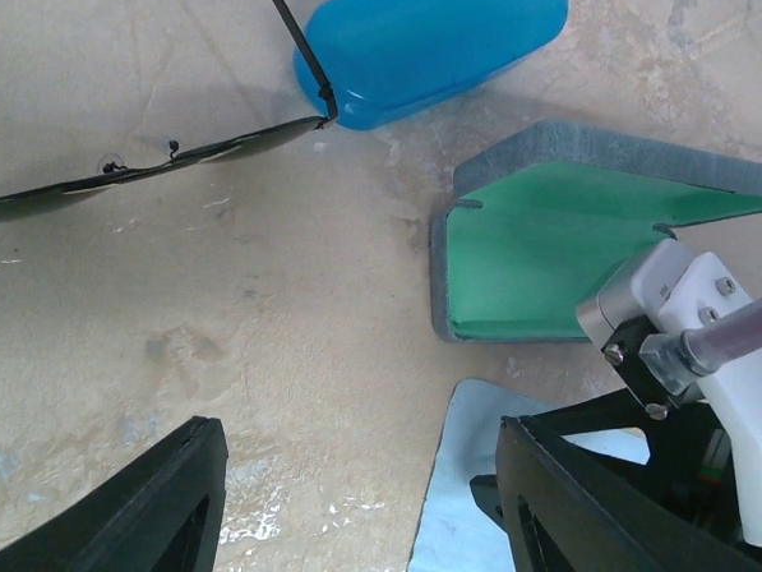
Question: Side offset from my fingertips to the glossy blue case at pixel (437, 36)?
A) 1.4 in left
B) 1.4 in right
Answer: B

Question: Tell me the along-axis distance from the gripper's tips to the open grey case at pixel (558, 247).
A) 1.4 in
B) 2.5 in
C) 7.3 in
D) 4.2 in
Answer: C

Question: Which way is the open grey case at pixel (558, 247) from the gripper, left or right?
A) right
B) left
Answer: A

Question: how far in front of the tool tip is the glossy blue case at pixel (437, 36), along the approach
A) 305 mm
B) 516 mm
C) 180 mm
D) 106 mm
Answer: C

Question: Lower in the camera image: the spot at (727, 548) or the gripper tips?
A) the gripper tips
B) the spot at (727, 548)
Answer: B

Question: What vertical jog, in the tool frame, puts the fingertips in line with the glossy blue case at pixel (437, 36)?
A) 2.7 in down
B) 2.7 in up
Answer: B

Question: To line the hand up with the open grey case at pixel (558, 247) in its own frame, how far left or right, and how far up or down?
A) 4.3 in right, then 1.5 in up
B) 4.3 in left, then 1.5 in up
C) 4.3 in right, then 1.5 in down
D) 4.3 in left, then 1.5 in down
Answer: C

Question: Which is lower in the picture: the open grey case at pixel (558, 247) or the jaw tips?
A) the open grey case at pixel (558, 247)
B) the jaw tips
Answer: B

